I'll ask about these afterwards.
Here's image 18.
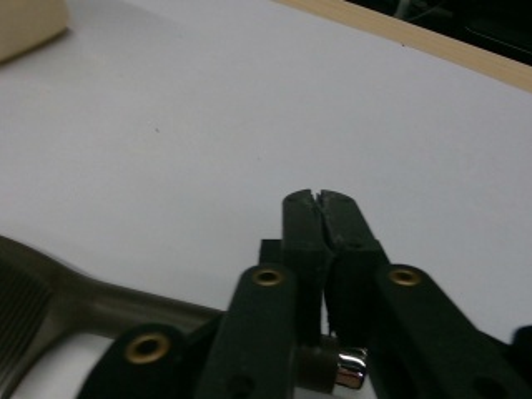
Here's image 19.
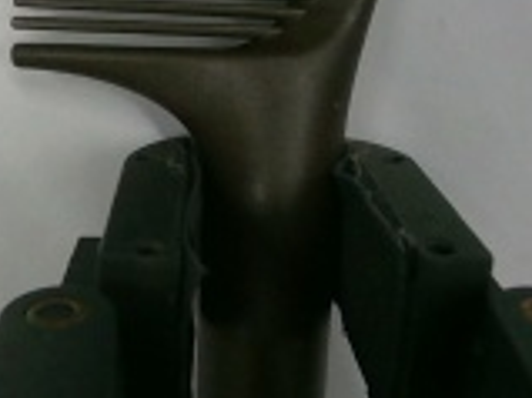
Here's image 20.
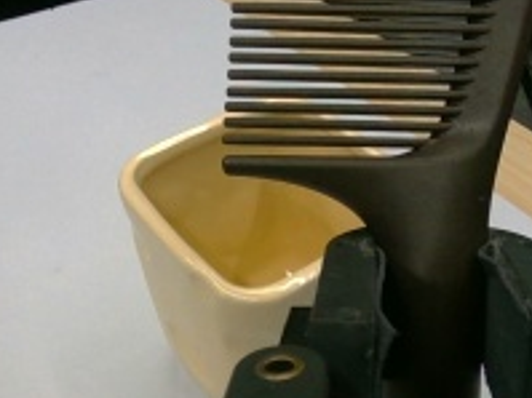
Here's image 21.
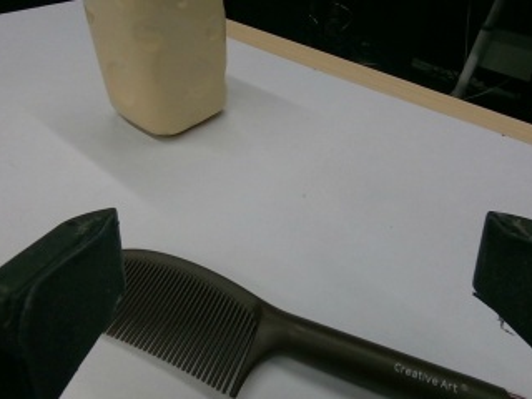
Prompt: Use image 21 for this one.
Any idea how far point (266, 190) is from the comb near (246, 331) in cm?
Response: I'd say 11.1 centimetres.

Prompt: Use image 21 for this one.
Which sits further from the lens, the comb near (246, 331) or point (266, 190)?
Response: That would be point (266, 190).

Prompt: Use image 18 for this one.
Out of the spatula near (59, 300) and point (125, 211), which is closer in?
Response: The nearer one is the spatula near (59, 300).

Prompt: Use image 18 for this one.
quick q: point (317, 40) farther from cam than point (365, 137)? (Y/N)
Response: Y

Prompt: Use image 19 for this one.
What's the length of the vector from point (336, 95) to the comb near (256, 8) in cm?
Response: ~1.4 centimetres

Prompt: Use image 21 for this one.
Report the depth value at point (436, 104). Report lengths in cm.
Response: Roughly 40.6 centimetres.

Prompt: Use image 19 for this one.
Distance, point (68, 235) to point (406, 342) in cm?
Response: Somewhere around 5.5 centimetres.

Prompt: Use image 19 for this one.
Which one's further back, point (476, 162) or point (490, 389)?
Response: Point (476, 162) sits farther back.

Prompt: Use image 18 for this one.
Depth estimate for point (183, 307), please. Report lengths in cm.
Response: About 13.1 centimetres.

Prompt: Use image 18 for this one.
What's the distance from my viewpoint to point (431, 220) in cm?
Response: It's about 18.2 centimetres away.

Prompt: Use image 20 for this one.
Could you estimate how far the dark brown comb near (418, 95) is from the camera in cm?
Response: Roughly 9.3 centimetres.

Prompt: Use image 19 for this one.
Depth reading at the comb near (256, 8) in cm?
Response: Maybe 8.4 centimetres.

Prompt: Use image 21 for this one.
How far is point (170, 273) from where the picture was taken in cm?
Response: 19.1 centimetres.

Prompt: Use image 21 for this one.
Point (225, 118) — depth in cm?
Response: Depth: 32.2 centimetres.

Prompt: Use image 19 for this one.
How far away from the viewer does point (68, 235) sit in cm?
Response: Depth: 10.6 centimetres.

